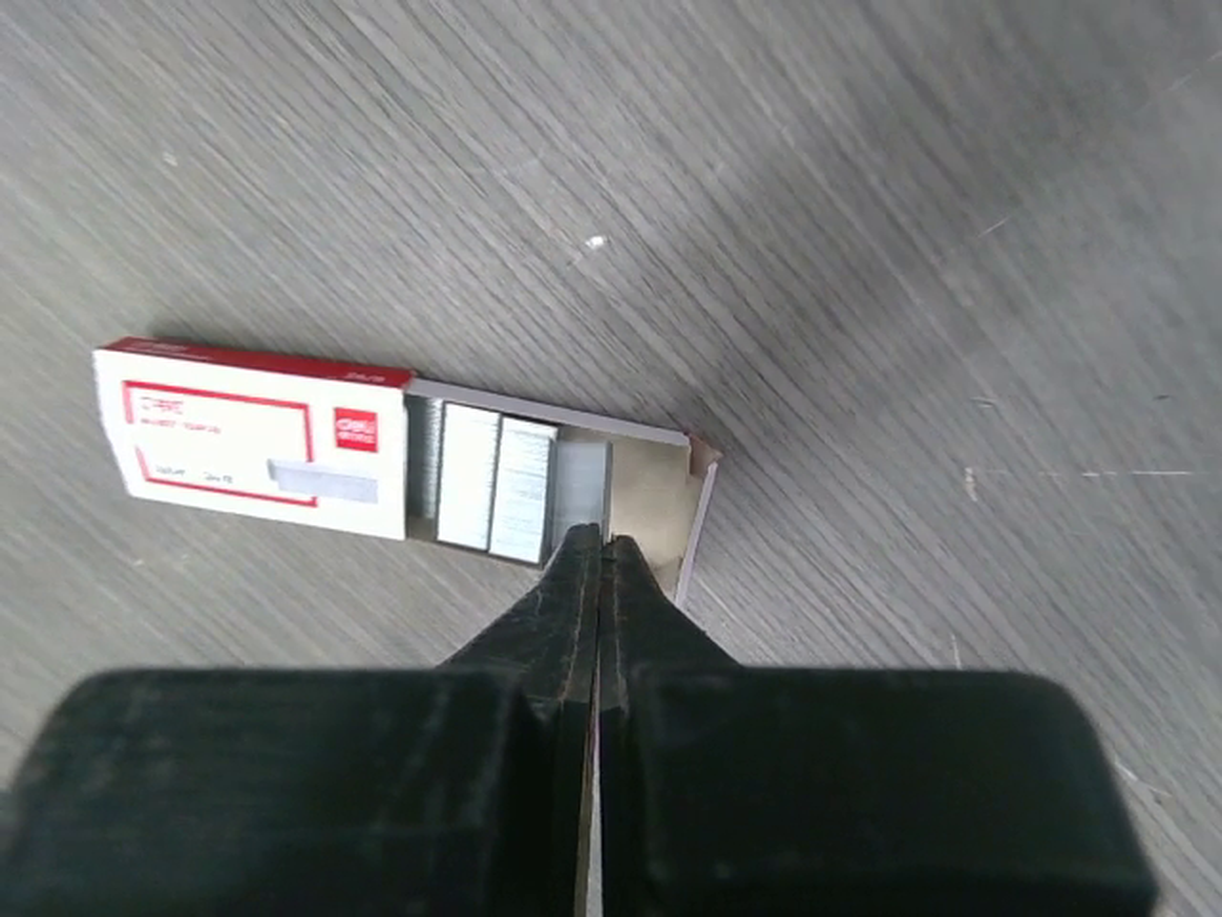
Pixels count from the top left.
The breadth of the box at column 346, row 447 is about 40 mm.
The actual length of the box at column 346, row 447 is close to 138 mm.
The box at column 346, row 447 has a depth from the camera of 167 mm.
